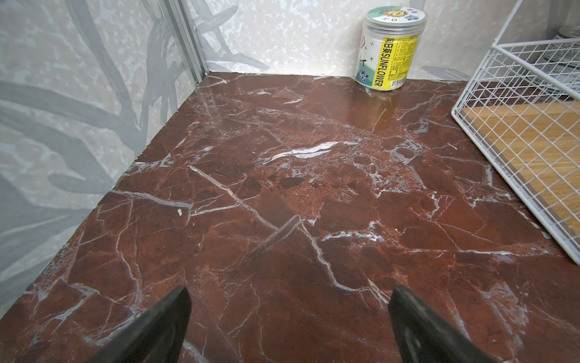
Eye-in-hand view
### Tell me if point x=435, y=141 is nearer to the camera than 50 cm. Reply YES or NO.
YES

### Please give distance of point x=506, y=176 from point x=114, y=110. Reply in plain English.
Between point x=506, y=176 and point x=114, y=110, the distance is 0.486 m.

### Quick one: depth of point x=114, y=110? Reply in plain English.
The range from the camera to point x=114, y=110 is 0.285 m.

